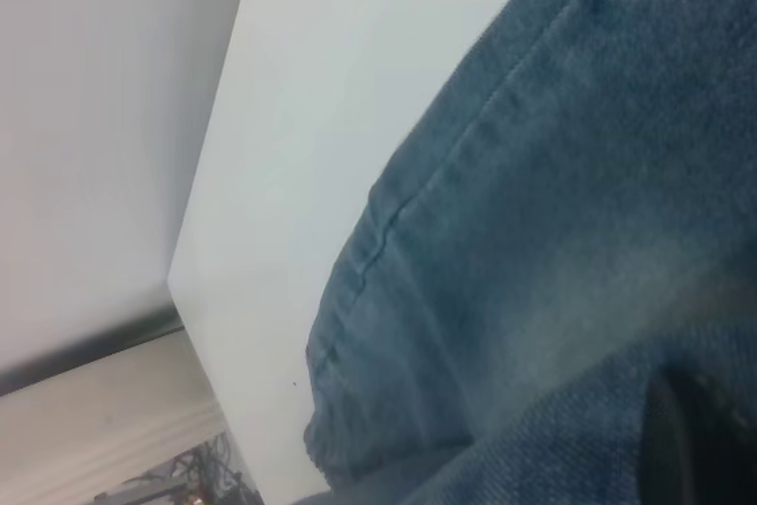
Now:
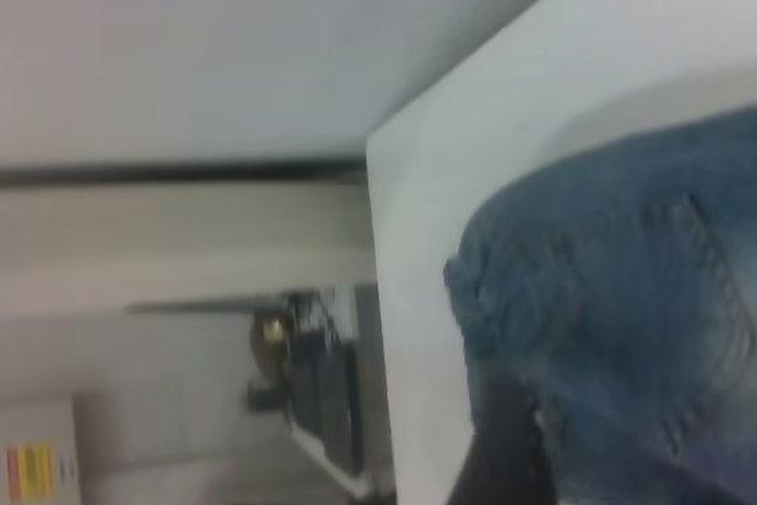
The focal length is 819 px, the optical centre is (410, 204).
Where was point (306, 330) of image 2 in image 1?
[222, 494]
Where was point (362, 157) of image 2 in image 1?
[173, 305]
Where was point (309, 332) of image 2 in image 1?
[225, 496]
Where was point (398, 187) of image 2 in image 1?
[207, 321]
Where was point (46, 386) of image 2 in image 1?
out of view
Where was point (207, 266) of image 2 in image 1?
[46, 477]
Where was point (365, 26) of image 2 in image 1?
[74, 182]
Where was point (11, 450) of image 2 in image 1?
out of view
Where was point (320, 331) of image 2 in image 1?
[233, 491]
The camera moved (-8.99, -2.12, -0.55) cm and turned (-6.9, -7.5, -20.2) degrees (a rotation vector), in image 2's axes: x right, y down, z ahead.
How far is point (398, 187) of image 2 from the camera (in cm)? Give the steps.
Same point in image 1: (207, 321)
Lens distortion: small
Corrected for the turn = (207, 321) rotated by (6.9, 7.5, 20.2) degrees = (307, 165)
Shift in x = 307 − 398 = -91 px
Pixels from centre = 307 − 410 = -103 px
Depth = (focal length × move right − pixels from centre × move ahead) ÷ shift = (819 × (-8.99) − (-103) × (-0.55)) ÷ (-91) = (-7362.81 − 56.65) ÷ (-91) = -7419.46 ÷ (-91) = 81.5 cm
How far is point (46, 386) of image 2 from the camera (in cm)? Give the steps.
Same point in image 1: out of view, so can't triangulate
Depth ≈ 273.7 cm
